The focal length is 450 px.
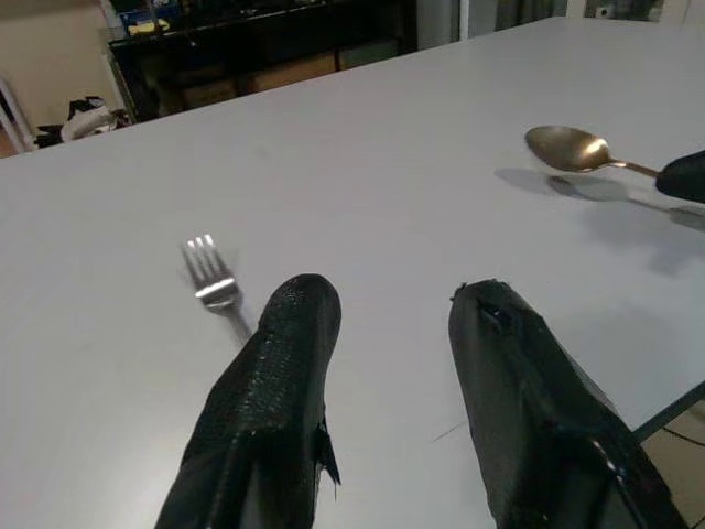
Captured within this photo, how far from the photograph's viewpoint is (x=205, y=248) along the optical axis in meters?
0.31

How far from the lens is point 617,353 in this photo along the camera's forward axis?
8.42 inches

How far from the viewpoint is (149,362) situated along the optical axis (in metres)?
0.24

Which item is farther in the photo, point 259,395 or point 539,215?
point 539,215

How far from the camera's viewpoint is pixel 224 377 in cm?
7.2

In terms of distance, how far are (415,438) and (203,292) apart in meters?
0.16

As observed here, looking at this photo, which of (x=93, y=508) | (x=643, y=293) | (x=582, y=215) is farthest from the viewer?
(x=582, y=215)

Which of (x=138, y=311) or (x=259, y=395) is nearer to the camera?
(x=259, y=395)

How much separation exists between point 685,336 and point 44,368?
1.096 feet

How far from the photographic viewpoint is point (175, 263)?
30.9cm

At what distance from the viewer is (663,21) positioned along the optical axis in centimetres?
93.7

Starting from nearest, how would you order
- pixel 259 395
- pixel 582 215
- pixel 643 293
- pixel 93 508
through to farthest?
pixel 259 395 < pixel 93 508 < pixel 643 293 < pixel 582 215

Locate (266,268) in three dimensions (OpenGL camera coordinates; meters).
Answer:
(-0.057, 0.001, -0.293)

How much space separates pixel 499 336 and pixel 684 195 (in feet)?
0.93

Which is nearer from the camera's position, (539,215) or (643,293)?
(643,293)

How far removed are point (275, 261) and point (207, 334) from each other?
6.9cm

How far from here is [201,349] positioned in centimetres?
24.2

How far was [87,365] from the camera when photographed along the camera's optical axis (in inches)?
9.58

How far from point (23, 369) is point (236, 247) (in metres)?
0.14

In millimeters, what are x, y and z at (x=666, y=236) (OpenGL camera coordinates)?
(197, 21, -278)

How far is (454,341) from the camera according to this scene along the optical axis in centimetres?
10.1

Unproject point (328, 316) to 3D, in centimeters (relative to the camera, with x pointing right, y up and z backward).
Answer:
(-0.5, -0.9, -8.7)

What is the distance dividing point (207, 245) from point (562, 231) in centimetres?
24.2
